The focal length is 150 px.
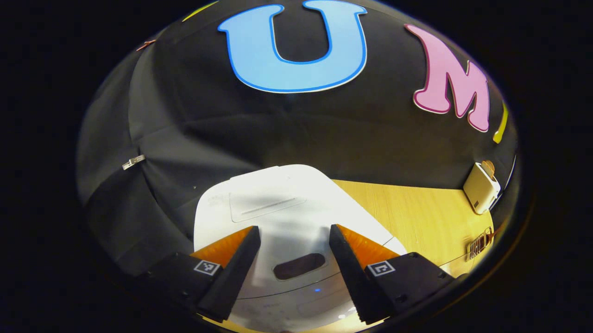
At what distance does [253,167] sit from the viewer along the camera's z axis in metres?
0.51

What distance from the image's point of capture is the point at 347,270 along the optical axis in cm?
8.7

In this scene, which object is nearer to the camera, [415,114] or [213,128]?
[415,114]

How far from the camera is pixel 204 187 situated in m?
0.56

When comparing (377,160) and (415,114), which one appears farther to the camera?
(377,160)

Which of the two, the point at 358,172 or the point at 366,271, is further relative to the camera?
the point at 358,172

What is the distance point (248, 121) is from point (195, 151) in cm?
28.7

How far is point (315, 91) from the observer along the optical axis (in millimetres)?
262

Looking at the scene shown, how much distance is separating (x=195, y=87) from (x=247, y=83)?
18.1 centimetres

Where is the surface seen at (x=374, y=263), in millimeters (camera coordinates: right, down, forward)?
(55, 75, 75)

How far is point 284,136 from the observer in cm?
37.4

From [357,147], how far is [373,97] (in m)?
0.15

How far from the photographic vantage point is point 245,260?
10.0cm

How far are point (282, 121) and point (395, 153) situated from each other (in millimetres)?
310

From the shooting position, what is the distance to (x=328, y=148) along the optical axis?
1.228 ft

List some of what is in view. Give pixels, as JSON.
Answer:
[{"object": "white rounded plastic rice cooker", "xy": [278, 208]}, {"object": "dark oval button", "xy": [299, 266]}]

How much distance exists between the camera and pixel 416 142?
0.937 ft

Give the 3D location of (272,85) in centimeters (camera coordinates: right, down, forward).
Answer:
(-5.1, -20.6, 26.5)
